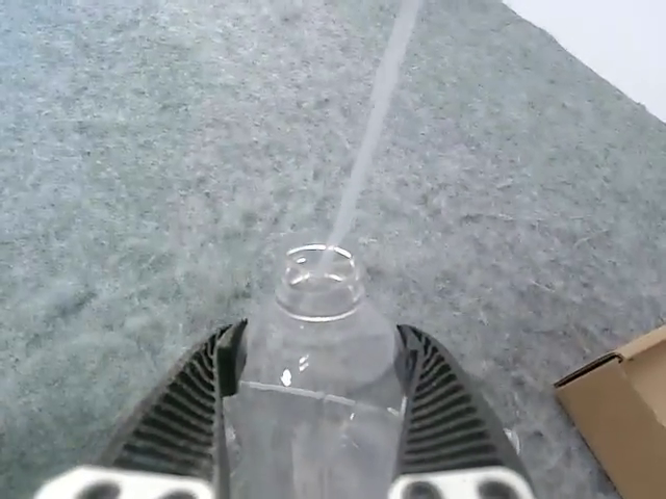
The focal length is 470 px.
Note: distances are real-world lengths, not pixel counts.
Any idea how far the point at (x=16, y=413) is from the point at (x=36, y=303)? 5.2 centimetres
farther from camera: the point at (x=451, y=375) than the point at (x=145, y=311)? nope
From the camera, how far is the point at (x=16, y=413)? 20.1 centimetres
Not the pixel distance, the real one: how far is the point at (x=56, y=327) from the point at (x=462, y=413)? 20.4 centimetres
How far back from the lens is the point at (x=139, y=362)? 21.9 centimetres
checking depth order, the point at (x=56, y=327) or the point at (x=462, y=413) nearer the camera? the point at (x=462, y=413)
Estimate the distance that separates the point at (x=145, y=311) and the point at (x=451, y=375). 17.7 centimetres
